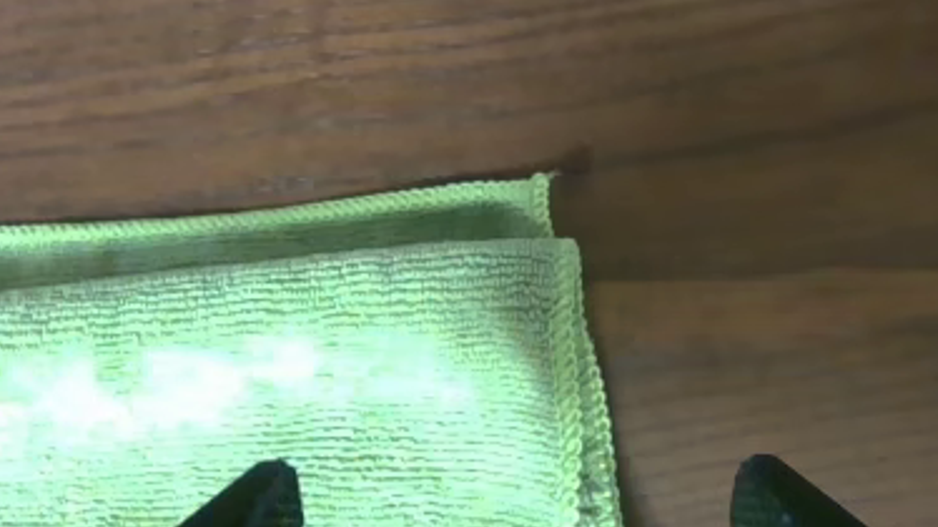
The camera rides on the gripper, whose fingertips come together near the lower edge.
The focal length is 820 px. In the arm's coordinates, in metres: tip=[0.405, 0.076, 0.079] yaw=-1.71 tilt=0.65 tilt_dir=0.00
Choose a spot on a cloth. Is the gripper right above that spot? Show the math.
Cloth: at (3, 387)
Going straight down, the gripper lands at: (541, 474)
Offset right in the picture: about -0.114 m
Offset up in the picture: about 0.015 m
Picture right, in the arm's axes = (cos(yaw), sin(yaw)) = (cos(-1.71), sin(-1.71)) = (-0.139, -0.990)
Picture up, in the arm's axes = (-sin(yaw), cos(yaw)) = (0.990, -0.139)
Move = offset right * picture right + offset up * picture up = -0.114 * (-0.139, -0.990) + 0.015 * (0.990, -0.139) = (0.031, 0.111) m
New position = tip + move = (0.405, 0.076) + (0.031, 0.111) = (0.436, 0.187) m
Length of the move = sqrt(0.031^2 + 0.111^2) = 0.115 m
Lined up (within 0.02 m)? 0.115 >= 0.02, so no
